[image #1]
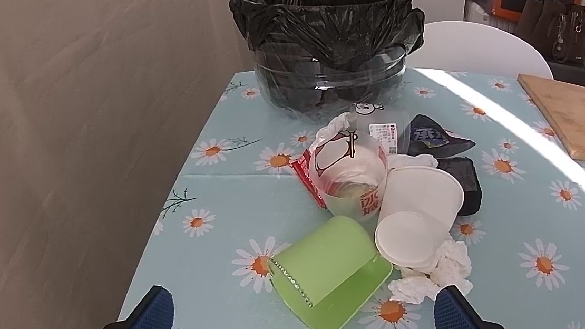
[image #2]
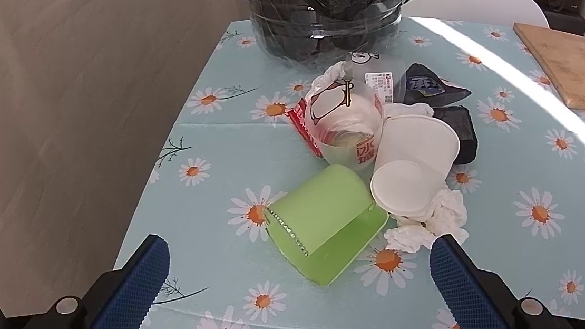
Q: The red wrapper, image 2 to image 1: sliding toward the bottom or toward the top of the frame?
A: toward the bottom
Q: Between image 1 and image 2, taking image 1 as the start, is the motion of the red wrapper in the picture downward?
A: no
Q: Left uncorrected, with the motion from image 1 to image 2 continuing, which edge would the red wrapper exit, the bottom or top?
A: top
